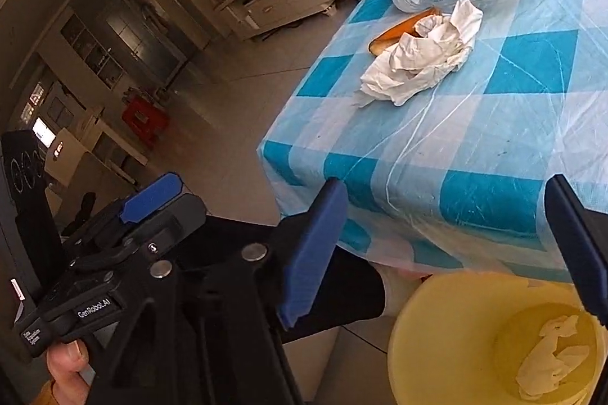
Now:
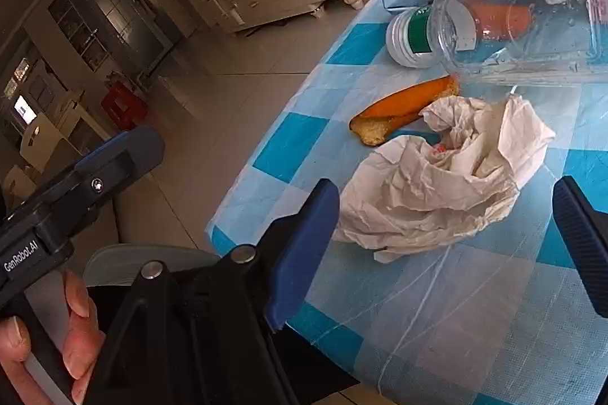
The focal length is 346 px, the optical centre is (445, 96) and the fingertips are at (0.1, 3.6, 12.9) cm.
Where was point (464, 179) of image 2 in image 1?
[434, 42]
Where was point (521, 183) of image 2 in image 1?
[466, 40]
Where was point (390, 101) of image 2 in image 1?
[395, 28]
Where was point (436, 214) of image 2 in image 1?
[422, 71]
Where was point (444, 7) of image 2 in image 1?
out of view
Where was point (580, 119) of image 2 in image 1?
[515, 21]
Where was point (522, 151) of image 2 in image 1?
[463, 21]
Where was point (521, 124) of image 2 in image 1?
[463, 9]
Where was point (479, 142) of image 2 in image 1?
[444, 25]
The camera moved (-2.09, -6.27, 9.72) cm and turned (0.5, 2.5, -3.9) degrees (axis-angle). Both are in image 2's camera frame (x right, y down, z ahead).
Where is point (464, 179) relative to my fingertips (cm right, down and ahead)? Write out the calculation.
Same point in image 1: (434, 42)
Lens distortion: small
Without the rotation = (434, 42) rotated by (-0.5, -2.5, 3.9) degrees = (422, 44)
Disparity in y = 44 - 179 = -135 px
Pixels from centre = 44 - 96 = -52 px
Depth = (focal length * move down - pixels from centre * move ahead) / disparity = (346 * (-6.27) - (-52) * 9.72) / (-135) = (-2169.42 - (-505.44)) / (-135) = -1663.98 / (-135) = 12.3 cm
Right of the camera = (x - centre x) * depth / focal length = (464 - 445) * 12.3 / 346 = 0.7 cm
Down from the camera = (y - centre y) * depth / focal length = (179 - 96) * 12.3 / 346 = 3.0 cm
Offset = (right, down, depth) - fingertips = (0.7, 3.0, 12.3) - (0.1, 3.6, 12.9) = (0.6, -0.6, -0.6) cm
If I closed now, would that point be between the fingertips? yes
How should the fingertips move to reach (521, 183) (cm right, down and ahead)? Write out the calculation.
Same point in image 1: (466, 40)
Lens distortion: small
Without the rotation = (466, 40) rotated by (-0.5, -2.5, 3.9) degrees = (455, 44)
Disparity in y = 44 - 183 = -139 px
Pixels from centre = 44 - 96 = -52 px
Depth = (focal length * move down - pixels from centre * move ahead) / disparity = (346 * (-6.27) - (-52) * 9.72) / (-139) = (-2169.42 - (-505.44)) / (-139) = -1663.98 / (-139) = 12.0 cm
Right of the camera = (x - centre x) * depth / focal length = (521 - 445) * 12.0 / 346 = 2.6 cm
Down from the camera = (y - centre y) * depth / focal length = (183 - 96) * 12.0 / 346 = 3.0 cm
Offset = (right, down, depth) - fingertips = (2.6, 3.0, 12.0) - (0.1, 3.6, 12.9) = (2.5, -0.6, -0.9) cm
If I closed now, would that point be between the fingertips? maybe
